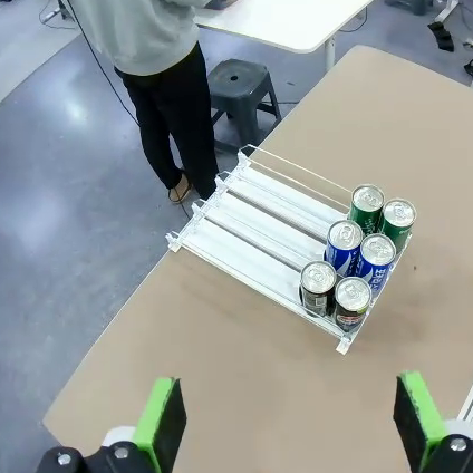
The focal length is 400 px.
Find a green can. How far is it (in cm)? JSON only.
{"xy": [367, 199], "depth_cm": 60.7}
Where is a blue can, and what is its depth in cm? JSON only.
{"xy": [345, 240], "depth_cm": 57.7}
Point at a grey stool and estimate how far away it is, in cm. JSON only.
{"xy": [240, 84], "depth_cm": 163.1}
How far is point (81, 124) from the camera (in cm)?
217.2
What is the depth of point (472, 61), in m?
2.251
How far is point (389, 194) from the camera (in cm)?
77.9
